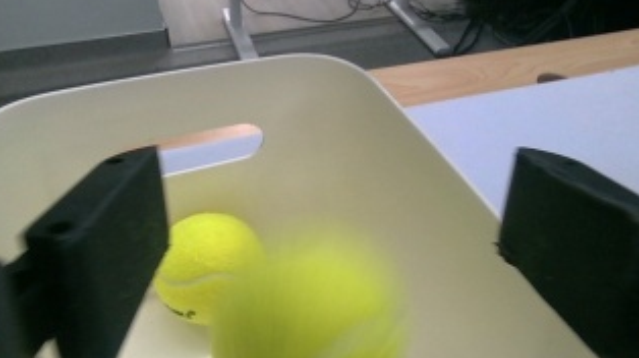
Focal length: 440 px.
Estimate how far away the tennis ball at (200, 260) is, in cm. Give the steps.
Physical span ≈ 6.1 cm
Edge pixels: (166, 303), (236, 218)
Span in pixels = sqrt((236 - 166)^2 + (303 - 218)^2) = 110 px
Depth = focal length * physical span / span in pixels = 440 * 6.1 / 110 = 24.4 cm
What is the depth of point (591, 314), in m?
0.079
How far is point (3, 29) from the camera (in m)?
1.489
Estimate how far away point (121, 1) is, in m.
1.563
